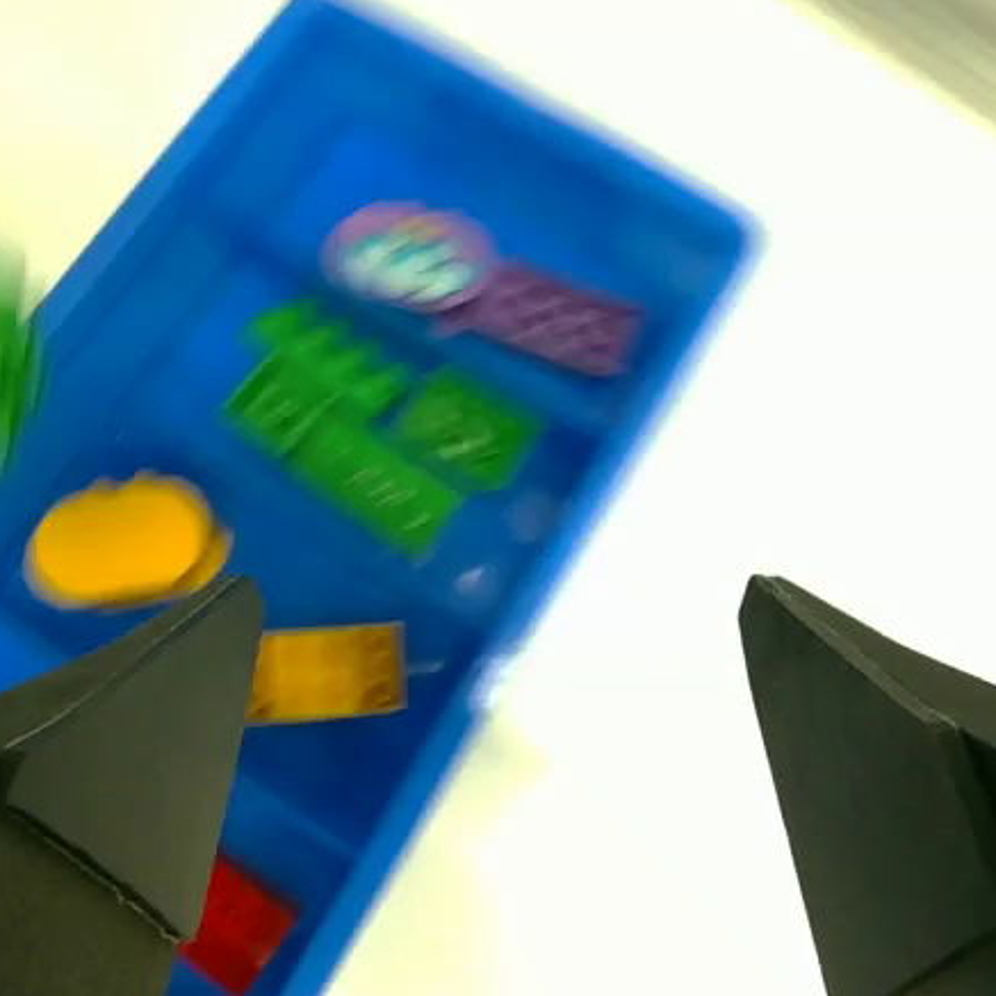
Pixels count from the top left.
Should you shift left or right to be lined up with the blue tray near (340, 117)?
left
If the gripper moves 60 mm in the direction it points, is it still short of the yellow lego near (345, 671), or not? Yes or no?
Yes.
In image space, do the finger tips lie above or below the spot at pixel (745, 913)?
Above.
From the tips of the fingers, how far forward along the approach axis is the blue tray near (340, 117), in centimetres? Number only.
29.0
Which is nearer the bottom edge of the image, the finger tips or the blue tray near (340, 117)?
The finger tips.
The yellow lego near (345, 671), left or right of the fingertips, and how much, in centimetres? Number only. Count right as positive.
-5.9
